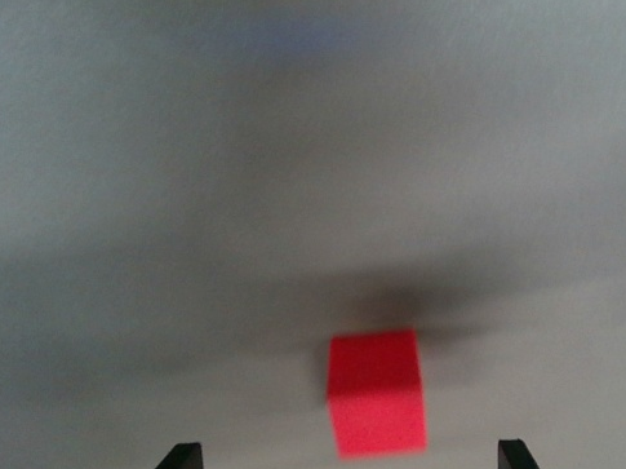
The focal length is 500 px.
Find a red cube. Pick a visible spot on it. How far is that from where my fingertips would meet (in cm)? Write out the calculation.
Where the fingertips would meet: at (352, 450), depth ≈ 16.4 cm
Red cube: at (376, 394), depth ≈ 17.0 cm
Forward = object depth - fingertip depth = 17.0 - 16.4 = 0.6 cm
Right of the fingertips ≈ 0.8 cm
Down from the fingertips ≈ -1.7 cm
Total distance = sqrt(forward^2 + right^2 + down^2) = sqrt(0.6^2 + 0.8^2 + (-1.7)^2) = 2.0 cm
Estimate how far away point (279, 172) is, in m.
0.16
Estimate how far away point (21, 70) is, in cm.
14.2
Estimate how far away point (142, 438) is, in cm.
22.6
